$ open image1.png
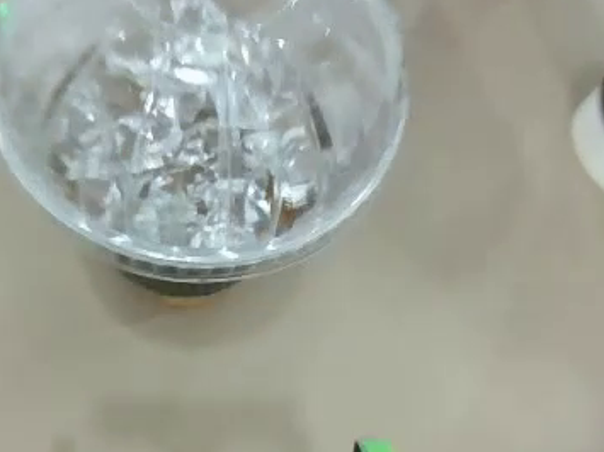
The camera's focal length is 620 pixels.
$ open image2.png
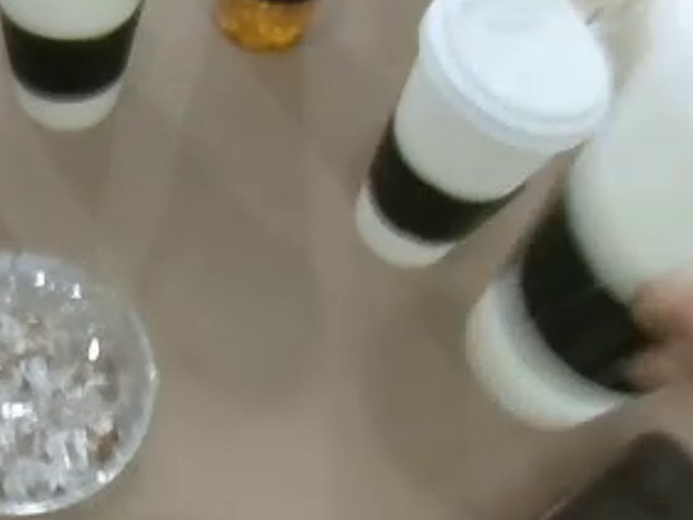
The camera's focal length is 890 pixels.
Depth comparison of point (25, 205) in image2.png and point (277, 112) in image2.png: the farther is point (277, 112) in image2.png.
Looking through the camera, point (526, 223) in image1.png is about 302 mm away.
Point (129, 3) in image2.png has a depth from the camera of 408 mm.
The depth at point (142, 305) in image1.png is 249 mm.
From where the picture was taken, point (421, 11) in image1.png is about 334 mm away.
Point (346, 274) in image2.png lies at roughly 493 mm from the camera.
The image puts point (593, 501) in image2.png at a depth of 465 mm.
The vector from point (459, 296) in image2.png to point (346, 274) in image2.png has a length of 68 mm.
